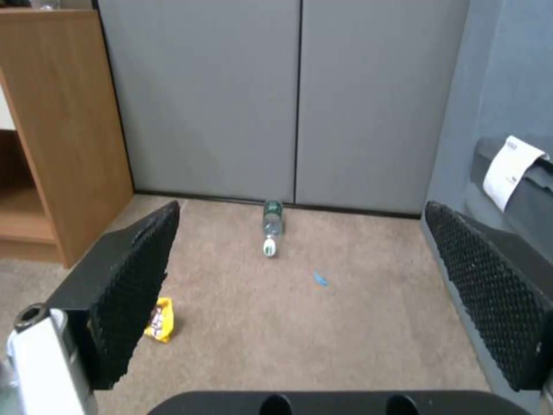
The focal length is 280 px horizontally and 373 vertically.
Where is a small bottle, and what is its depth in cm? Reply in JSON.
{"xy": [273, 222], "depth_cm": 79.2}
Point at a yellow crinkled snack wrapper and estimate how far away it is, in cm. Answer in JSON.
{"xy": [160, 326], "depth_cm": 56.3}
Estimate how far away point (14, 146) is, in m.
0.919
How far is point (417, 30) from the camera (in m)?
0.698
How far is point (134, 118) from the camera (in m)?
0.902
